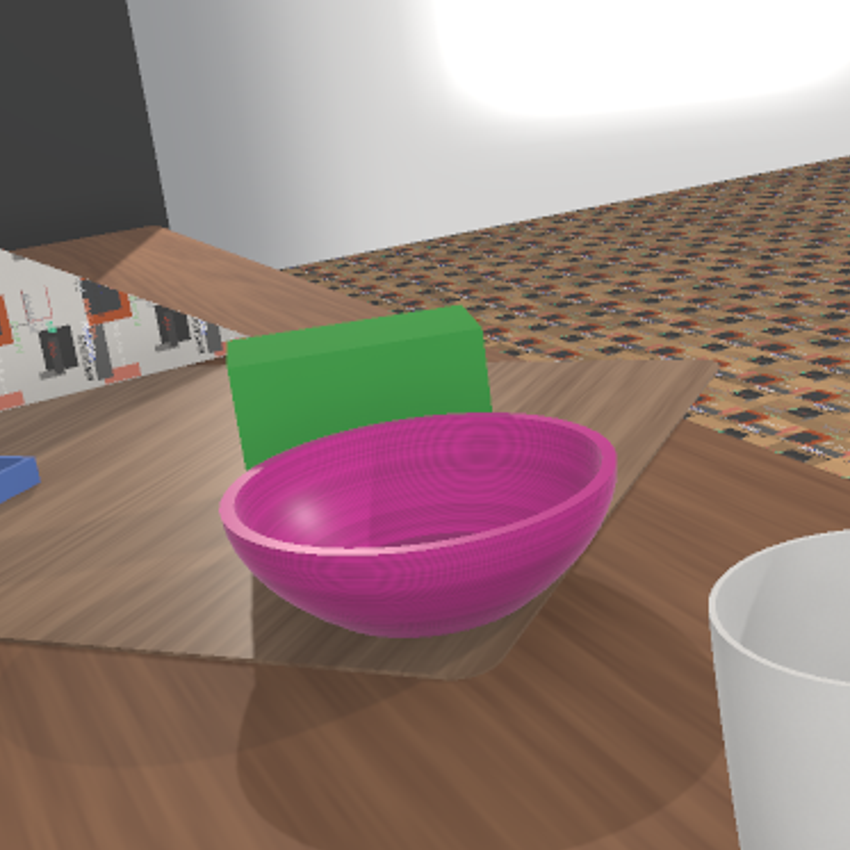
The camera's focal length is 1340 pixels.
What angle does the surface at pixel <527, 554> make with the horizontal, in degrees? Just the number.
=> 71
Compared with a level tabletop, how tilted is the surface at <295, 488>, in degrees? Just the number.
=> 68
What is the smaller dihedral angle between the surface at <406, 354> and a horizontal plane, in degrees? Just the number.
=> 89
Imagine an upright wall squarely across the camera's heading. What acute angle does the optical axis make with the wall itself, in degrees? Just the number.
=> 73
